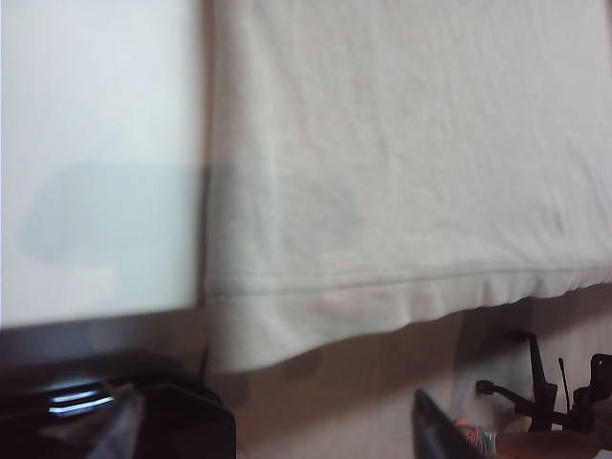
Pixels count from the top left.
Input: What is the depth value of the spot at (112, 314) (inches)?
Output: ~4.1 in
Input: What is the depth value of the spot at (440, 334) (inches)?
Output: ~60.1 in
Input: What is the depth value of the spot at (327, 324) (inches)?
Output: ~5.8 in
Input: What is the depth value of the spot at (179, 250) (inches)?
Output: ~4.6 in
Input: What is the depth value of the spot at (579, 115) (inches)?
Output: ~14.5 in
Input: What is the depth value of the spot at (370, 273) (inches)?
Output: ~6.4 in
